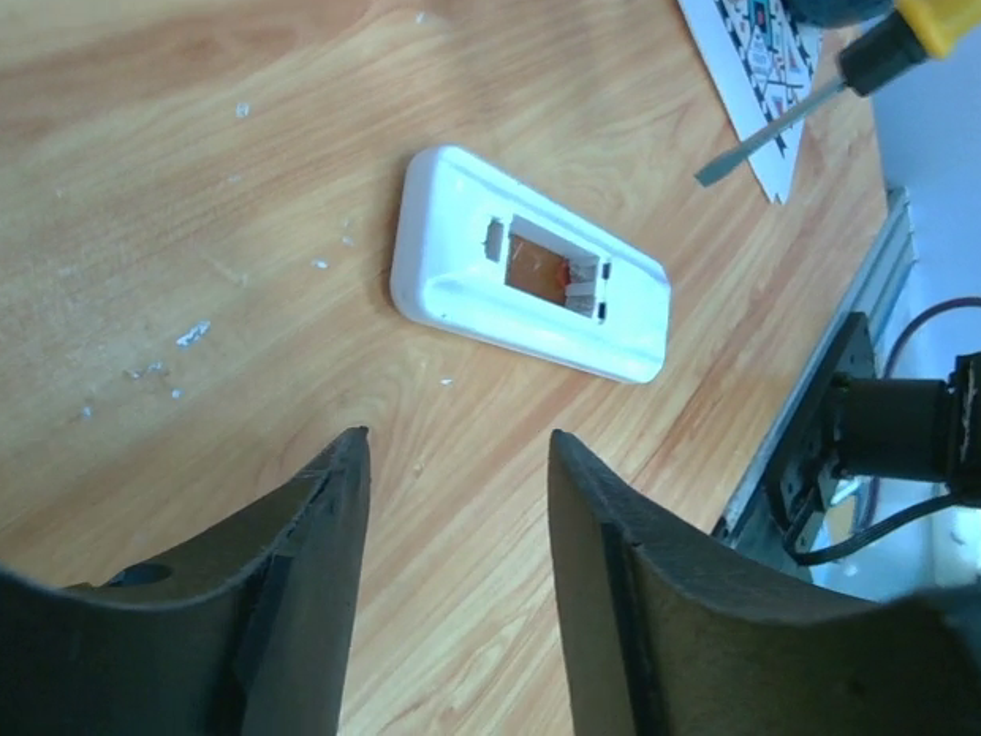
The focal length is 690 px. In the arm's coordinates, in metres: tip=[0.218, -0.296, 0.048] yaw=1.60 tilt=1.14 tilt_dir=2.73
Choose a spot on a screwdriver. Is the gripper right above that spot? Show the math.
Screwdriver: at (872, 64)
Spot straight below the gripper: (346, 437)
Error right in the picture ≈ 0.076 m
Error up in the picture ≈ 0.090 m
Picture right, in the arm's axes = (cos(yaw), sin(yaw)) = (cos(1.60), sin(1.60)) = (-0.029, 1.000)
Picture up, in the arm's axes = (-sin(yaw), cos(yaw)) = (-1.000, -0.029)
Move = error right × picture right + error up × picture up = 0.076 × (-0.029, 1.000) + 0.090 × (-1.000, -0.029) = (-0.092, 0.073) m
Target = tip + move = (0.218, -0.296) + (-0.092, 0.073) = (0.126, -0.223) m
Length of the move = √((-0.092)² + 0.073²) = 0.117 m
Lined up (within 0.02 m)? 0.117 ≥ 0.02, so no
